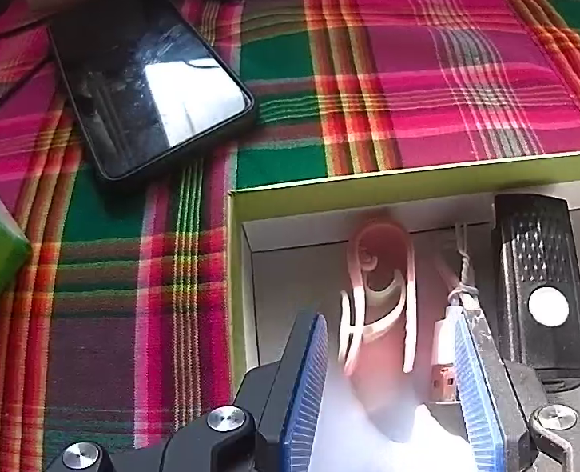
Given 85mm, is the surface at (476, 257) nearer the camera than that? No.
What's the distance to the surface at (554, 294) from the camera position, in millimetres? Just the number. 132
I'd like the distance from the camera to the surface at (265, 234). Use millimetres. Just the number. 167
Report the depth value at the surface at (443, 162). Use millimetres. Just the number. 191
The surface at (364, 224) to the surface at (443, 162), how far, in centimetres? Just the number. 5.7
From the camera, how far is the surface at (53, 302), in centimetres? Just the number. 17.5
